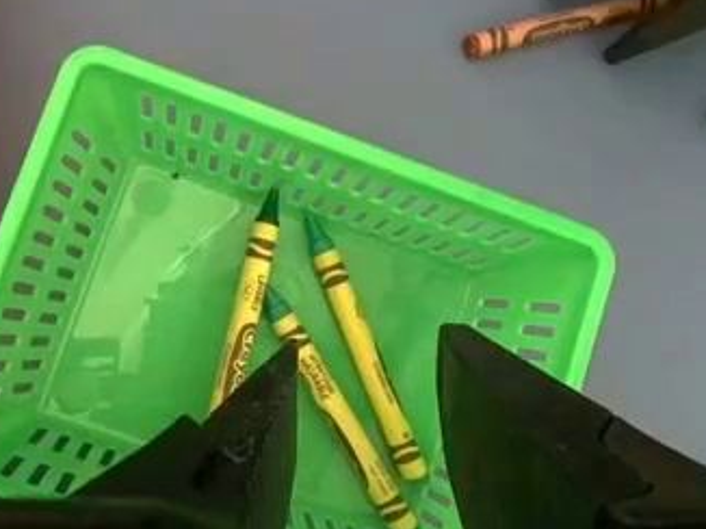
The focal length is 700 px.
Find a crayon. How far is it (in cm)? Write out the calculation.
Position in the image: (334, 280)
Opposite edges: (309, 214), (415, 477)
Apparent size = sqrt((415 - 309)^2 + (477 - 214)^2) = 284 px
Actual size ≈ 8.9 cm
Distance from the camera = focal length * actual size / apparent size = 700 * 8.9 / 284 = 21.9 cm
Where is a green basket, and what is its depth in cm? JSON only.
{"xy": [79, 367], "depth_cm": 21.8}
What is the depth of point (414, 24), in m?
0.25
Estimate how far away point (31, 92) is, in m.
0.23
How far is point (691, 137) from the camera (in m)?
0.26
